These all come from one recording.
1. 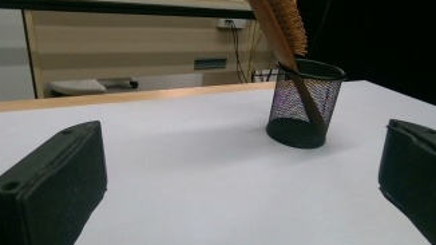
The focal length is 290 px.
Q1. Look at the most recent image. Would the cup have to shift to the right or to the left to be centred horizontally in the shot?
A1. Left.

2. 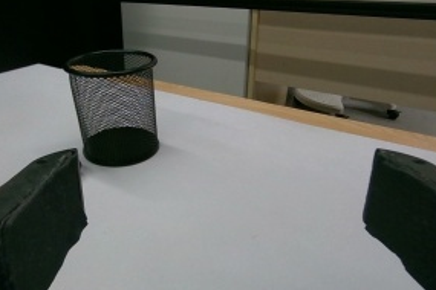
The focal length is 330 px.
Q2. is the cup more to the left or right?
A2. Left.

